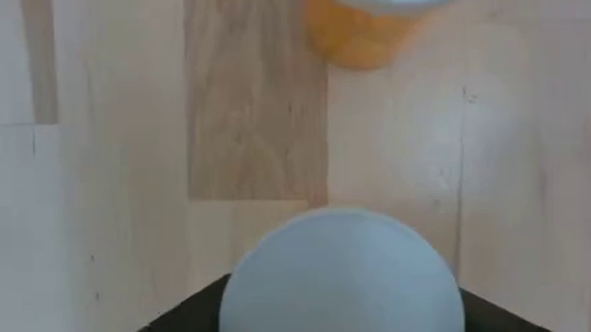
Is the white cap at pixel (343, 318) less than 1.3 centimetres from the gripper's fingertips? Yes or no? no
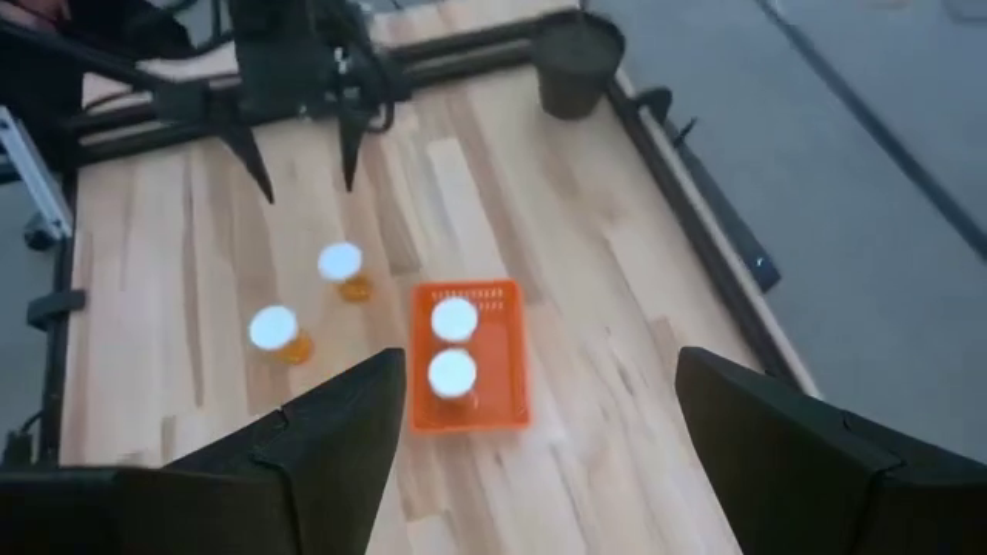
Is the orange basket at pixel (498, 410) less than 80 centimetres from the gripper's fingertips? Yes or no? yes
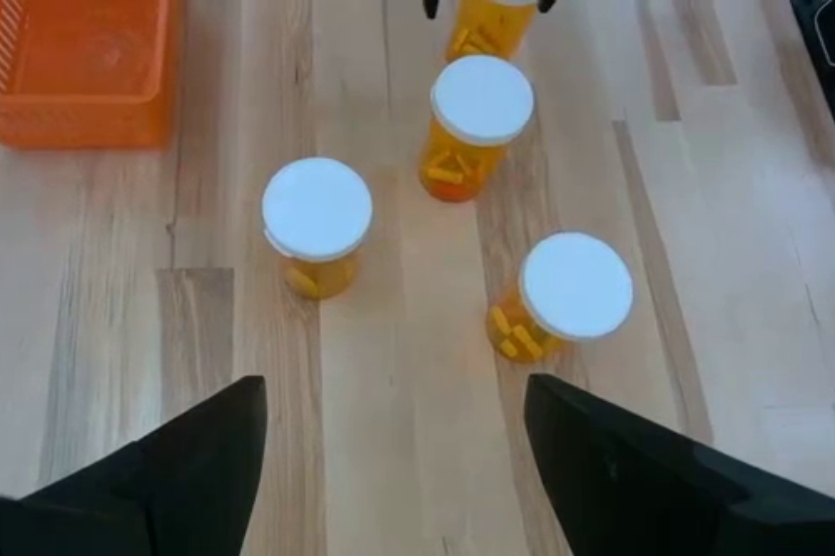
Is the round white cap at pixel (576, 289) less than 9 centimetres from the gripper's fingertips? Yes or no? no
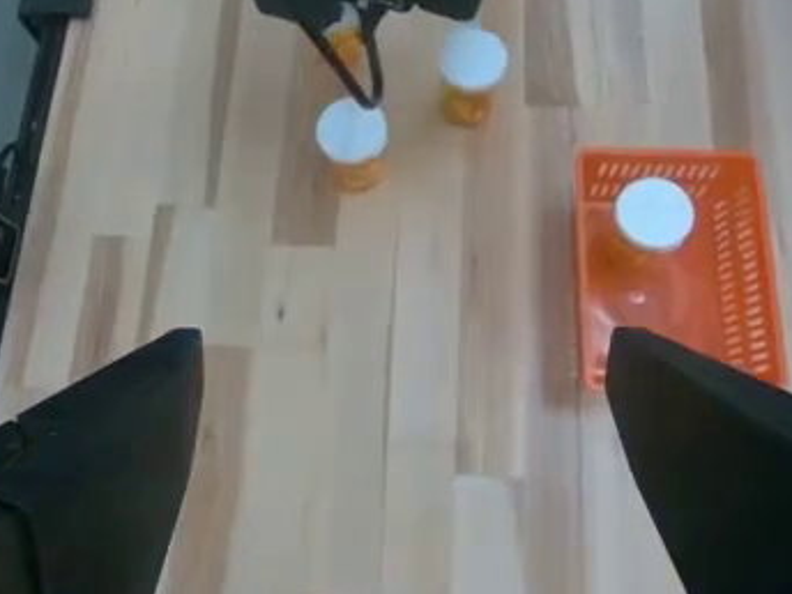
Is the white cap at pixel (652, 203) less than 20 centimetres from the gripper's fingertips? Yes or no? no
